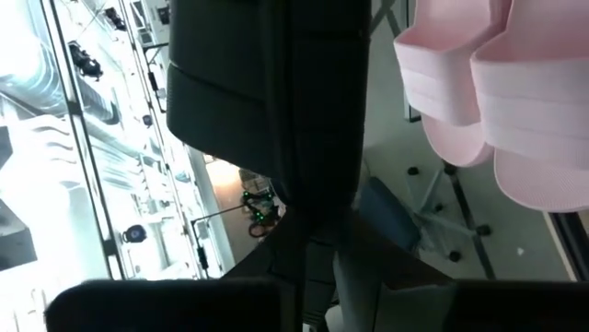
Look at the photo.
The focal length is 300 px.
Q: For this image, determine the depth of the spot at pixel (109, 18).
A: 407.4 centimetres.
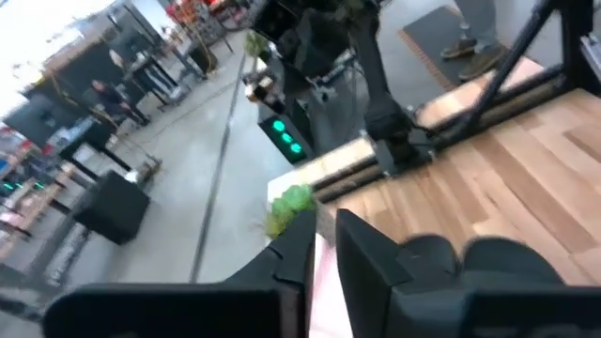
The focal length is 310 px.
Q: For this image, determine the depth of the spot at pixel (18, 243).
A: 272.6 centimetres.
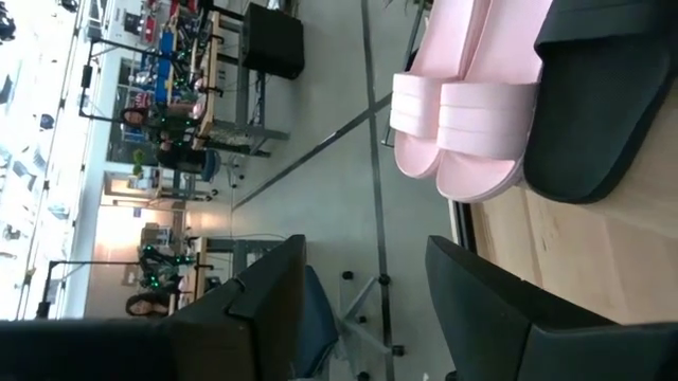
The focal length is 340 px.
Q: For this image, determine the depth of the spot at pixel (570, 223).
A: 43.8 centimetres.
